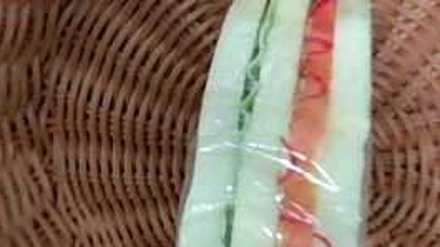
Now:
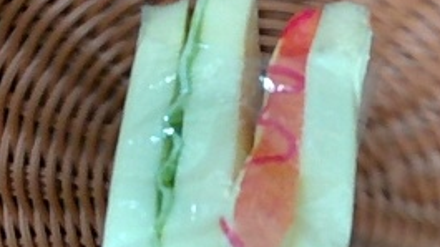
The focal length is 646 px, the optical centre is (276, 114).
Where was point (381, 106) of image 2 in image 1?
[419, 97]
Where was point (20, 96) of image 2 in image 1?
[138, 62]
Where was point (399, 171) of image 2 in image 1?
[428, 150]
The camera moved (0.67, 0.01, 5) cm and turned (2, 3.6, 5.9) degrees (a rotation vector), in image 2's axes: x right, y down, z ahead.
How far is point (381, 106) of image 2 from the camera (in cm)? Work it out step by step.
Match in image 1: (419, 97)
Lens distortion: small
With the camera's turn undone = (419, 97) rotated by (-2, -3.6, -5.9) degrees = (376, 107)
Shift in x = 376 − 381 = -5 px, too small to triangulate
Depth ≈ 18.9 cm
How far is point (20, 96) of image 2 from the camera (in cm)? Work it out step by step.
Match in image 1: (138, 62)
Lens distortion: small
With the camera's turn undone = (138, 62) rotated by (-2, -3.6, -5.9) degrees = (92, 101)
Shift in x = 92 − 20 = 72 px
Pixels from centre = 92 − 276 = -184 px
Depth = (focal length × move right − pixels from centre × move ahead) ÷ shift = (646 × 0.67 − (-184) × 5) ÷ 72 = (432.82 − (-920)) ÷ 72 = 1352.82 ÷ 72 = 18.8 cm
